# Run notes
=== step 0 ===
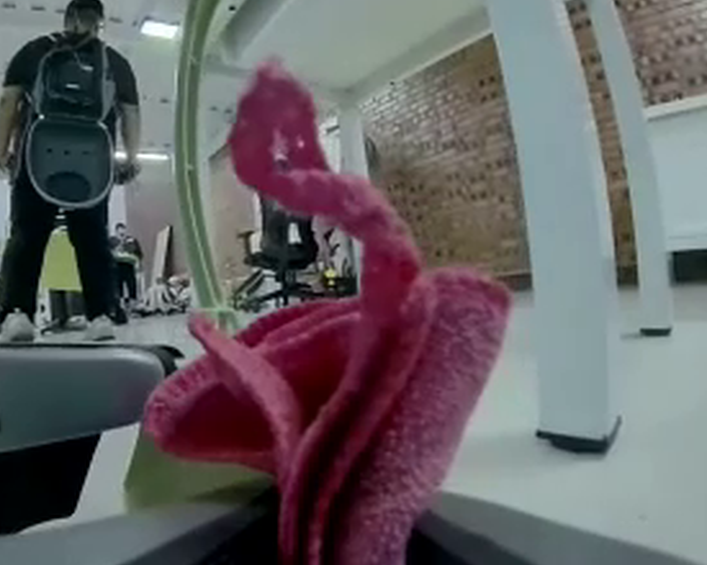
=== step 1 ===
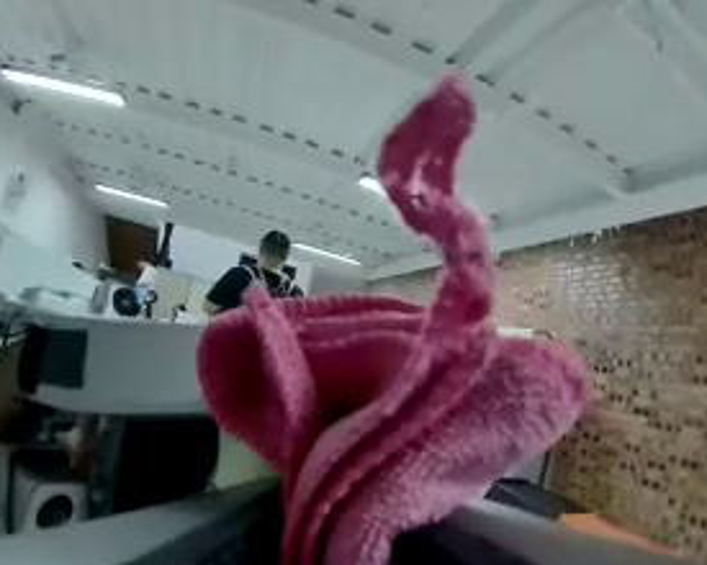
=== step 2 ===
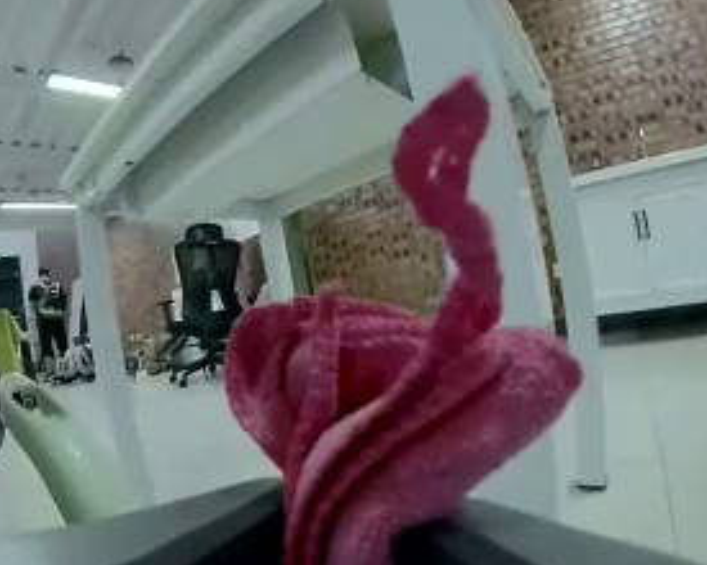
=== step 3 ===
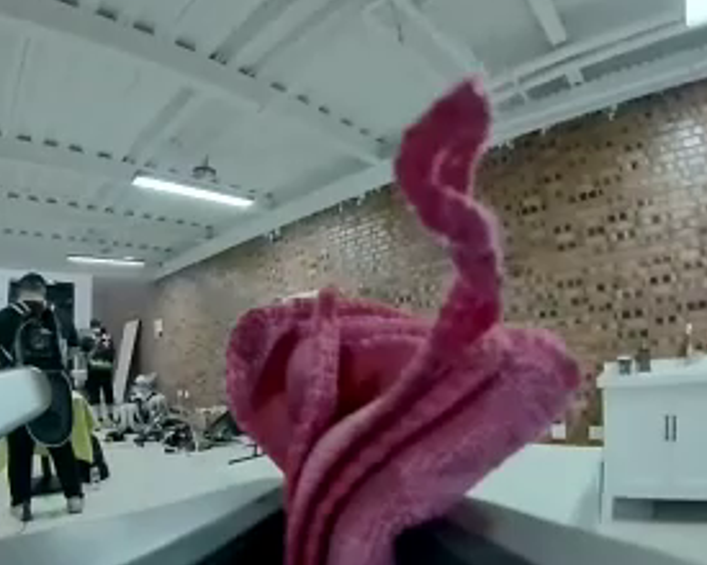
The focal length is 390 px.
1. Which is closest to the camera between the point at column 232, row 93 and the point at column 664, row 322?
The point at column 664, row 322 is closer.
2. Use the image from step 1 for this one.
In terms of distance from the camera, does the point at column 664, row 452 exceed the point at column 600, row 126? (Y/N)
N.
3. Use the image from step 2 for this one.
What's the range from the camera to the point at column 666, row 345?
Estimated at 55.4 inches.
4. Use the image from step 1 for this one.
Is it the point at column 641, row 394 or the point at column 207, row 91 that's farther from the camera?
The point at column 207, row 91 is deeper.
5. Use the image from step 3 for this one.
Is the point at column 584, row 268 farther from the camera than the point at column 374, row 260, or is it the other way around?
The point at column 374, row 260 is the more distant one.
